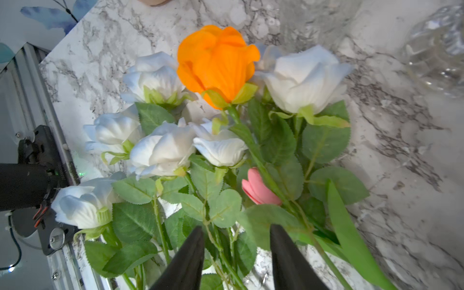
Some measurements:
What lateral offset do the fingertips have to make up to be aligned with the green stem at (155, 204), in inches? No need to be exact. Left: 4 in.
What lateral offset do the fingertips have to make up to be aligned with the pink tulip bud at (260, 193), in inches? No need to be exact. Right: 1 in.
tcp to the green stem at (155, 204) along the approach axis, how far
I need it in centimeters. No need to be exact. 9 cm.
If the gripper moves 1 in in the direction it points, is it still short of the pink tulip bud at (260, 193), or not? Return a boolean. True
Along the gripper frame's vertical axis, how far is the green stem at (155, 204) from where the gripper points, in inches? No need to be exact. Down: 3 in.
